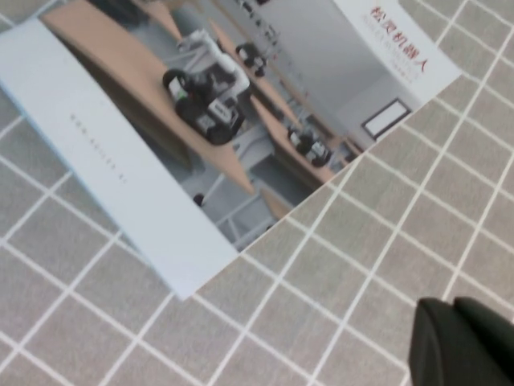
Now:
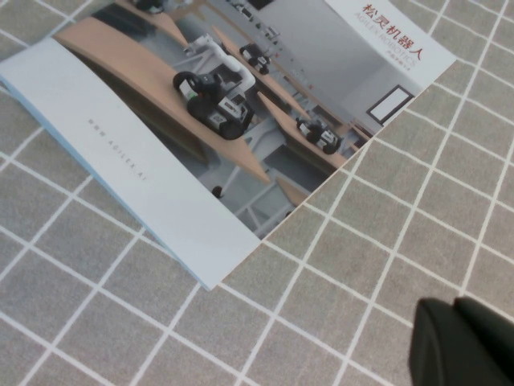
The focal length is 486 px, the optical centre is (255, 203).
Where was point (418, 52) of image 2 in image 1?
[422, 63]
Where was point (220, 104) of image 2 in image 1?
[210, 106]
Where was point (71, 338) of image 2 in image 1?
[38, 340]
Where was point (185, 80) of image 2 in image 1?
[175, 78]
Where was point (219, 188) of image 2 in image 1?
[201, 196]
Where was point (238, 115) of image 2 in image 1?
[227, 119]
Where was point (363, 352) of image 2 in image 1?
[329, 373]
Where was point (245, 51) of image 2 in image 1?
[241, 51]
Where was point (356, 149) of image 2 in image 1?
[345, 164]
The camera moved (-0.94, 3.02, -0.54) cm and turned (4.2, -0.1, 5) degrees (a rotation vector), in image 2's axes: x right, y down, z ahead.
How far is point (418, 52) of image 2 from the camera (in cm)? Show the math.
Match in image 1: (422, 63)
Lens distortion: small
Without the rotation = (422, 63) rotated by (-4.2, 0.1, -5) degrees = (409, 87)
Parallax in y = 87 - 52 = 35 px
Pixels from centre = 87 - 203 = -116 px
Depth = (focal length * move down - pixels from centre * move ahead) / parallax = (486 * 3.02 - (-116) * (-0.54)) / 35 = (1467.72 - 62.64) / 35 = 1405.08 / 35 = 40.1 cm
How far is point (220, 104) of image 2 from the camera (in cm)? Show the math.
Match in image 1: (210, 106)
Lens distortion: small
Without the rotation = (210, 106) rotated by (-4.2, 0.1, -5) degrees = (205, 147)
Parallax in y = 147 - 104 = 43 px
Pixels from centre = 147 - 203 = -56 px
Depth = (focal length * move down - pixels from centre * move ahead) / parallax = (486 * 3.02 - (-56) * (-0.54)) / 43 = (1467.72 - 30.24) / 43 = 1437.48 / 43 = 33.4 cm
